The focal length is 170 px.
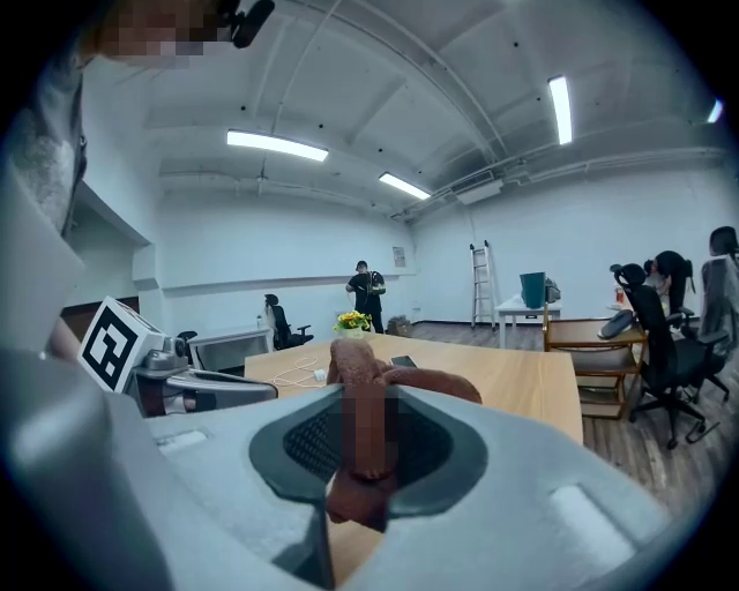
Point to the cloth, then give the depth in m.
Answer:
(363, 427), 0.071 m

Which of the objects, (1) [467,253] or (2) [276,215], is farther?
(1) [467,253]

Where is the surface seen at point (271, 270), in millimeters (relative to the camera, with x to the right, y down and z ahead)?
(-1650, -428, 2650)

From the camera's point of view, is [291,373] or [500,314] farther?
[500,314]

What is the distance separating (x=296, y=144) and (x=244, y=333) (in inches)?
88.18

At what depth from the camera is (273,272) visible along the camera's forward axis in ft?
8.727

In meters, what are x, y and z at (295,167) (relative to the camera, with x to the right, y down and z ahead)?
(-1.281, -2.159, 2.400)

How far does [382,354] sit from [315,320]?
259.4 cm

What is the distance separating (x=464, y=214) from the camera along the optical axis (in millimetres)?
3651

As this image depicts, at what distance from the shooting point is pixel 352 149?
225.2cm

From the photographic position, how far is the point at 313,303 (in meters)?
3.081

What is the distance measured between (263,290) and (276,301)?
0.525 metres

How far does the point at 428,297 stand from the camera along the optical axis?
15.198 feet

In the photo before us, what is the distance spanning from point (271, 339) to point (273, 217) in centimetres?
207.1

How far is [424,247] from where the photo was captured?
15.190 feet

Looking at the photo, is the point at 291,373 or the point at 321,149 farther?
the point at 321,149

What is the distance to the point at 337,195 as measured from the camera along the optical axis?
2999 millimetres

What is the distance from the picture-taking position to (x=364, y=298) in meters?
2.934
